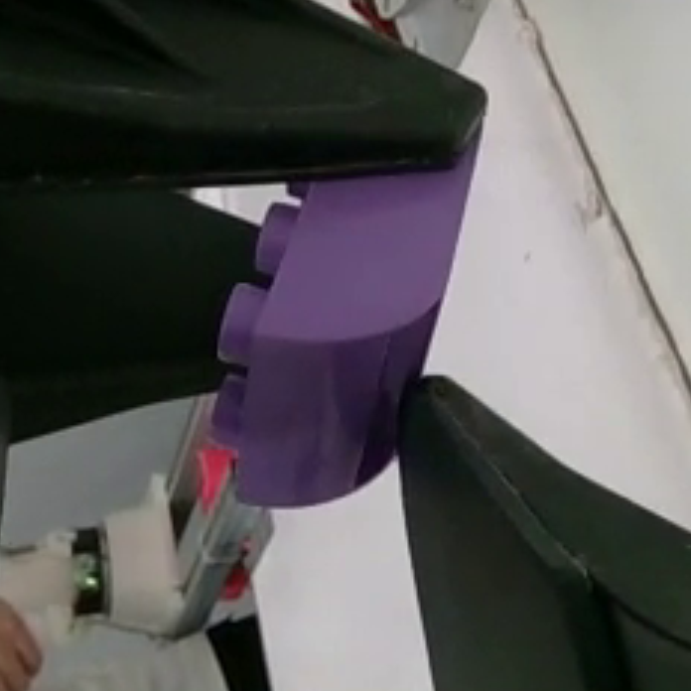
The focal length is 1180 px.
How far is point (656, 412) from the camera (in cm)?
41.4
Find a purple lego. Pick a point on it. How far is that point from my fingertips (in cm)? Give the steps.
Where the fingertips would meet: at (202, 397), depth ≈ 14.9 cm
Purple lego: at (326, 346), depth ≈ 13.2 cm
Forward = object depth - fingertip depth = 13.2 - 14.9 = -1.7 cm
Right of the fingertips ≈ 1.4 cm
Down from the fingertips ≈ -0.8 cm
Straight-line distance = √(forward² + right² + down²) = √((-1.7)² + 1.4² + (-0.8)²) = 2.3 cm
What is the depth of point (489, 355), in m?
0.54
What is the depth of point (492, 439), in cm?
11.6
